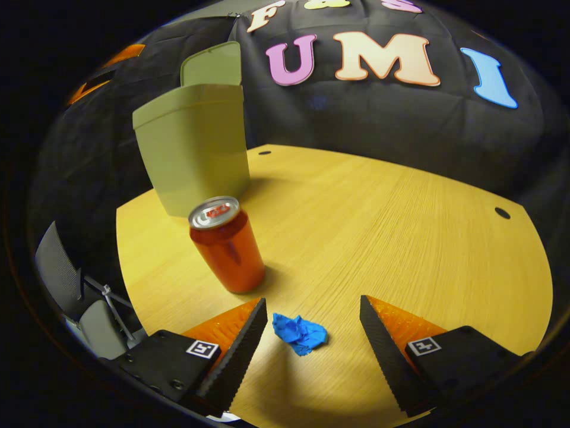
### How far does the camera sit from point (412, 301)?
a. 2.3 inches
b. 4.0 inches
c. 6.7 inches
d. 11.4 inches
c

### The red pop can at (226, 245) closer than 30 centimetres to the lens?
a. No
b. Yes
b

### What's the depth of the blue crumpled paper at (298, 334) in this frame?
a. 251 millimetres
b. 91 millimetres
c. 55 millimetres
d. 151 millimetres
d

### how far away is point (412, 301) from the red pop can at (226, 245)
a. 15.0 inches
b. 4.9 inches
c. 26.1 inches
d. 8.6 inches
d

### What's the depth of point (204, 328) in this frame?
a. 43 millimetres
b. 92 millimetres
b

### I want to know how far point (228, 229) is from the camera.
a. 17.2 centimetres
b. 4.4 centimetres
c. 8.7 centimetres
a

